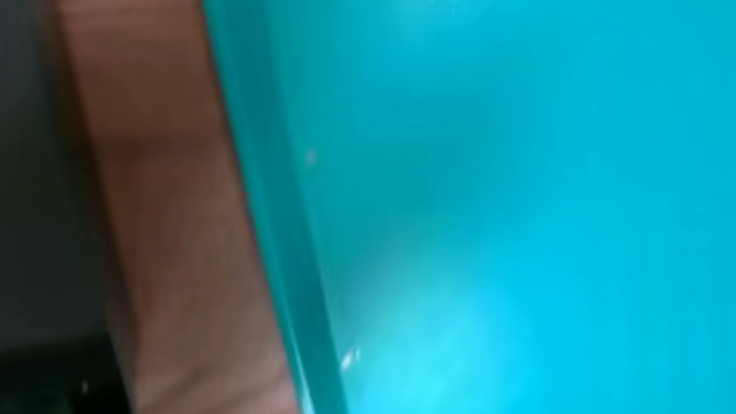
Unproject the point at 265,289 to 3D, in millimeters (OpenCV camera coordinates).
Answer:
(-36, 29, 255)

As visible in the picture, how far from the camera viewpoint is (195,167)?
0.237 meters

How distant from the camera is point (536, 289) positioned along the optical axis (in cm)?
26.2

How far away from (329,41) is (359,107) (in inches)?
0.95

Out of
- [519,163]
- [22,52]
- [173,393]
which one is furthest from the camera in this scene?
[173,393]

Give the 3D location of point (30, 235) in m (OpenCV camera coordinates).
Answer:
(-0.112, 0.009, 0.237)

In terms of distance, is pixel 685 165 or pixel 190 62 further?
pixel 685 165

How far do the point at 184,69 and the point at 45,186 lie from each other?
6.0cm

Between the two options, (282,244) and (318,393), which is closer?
(282,244)

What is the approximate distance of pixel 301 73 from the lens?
0.228 metres

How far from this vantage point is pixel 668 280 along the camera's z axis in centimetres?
26.6

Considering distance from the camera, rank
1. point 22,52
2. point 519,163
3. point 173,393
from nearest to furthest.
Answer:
point 22,52 < point 519,163 < point 173,393

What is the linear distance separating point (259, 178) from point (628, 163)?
13.2 cm

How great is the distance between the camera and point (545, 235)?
0.255 meters

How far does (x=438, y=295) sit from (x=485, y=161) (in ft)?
0.177

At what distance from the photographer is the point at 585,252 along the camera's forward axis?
259 mm

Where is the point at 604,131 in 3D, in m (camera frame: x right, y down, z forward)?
(0.085, -0.027, 0.243)

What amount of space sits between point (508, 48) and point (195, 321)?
147 mm

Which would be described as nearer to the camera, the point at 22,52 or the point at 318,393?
the point at 22,52

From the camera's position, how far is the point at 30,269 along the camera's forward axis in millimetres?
241

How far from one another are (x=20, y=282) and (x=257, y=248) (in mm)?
80

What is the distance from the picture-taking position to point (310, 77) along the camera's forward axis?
0.228 meters

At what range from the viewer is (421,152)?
9.45 inches
